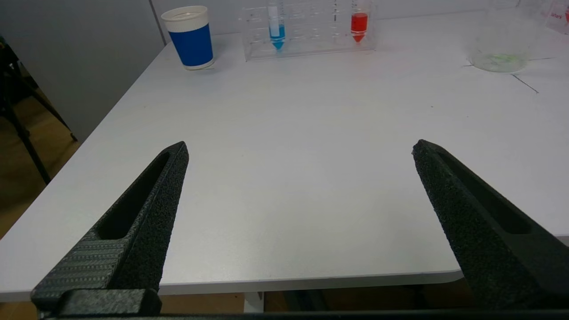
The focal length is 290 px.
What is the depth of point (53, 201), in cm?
30.6
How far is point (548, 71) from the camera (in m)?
0.39
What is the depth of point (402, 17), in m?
0.62
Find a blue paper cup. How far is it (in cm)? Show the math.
Location: (186, 20)
Opposite edges: (172, 40), (210, 35)
Size in pixels = √((210 − 172)² + (40 − 35)²) = 38 px
Actual size ≈ 6.4 cm
Depth = focal length × actual size ÷ size in pixels = 290 × 6.4 ÷ 38 = 48.8 cm
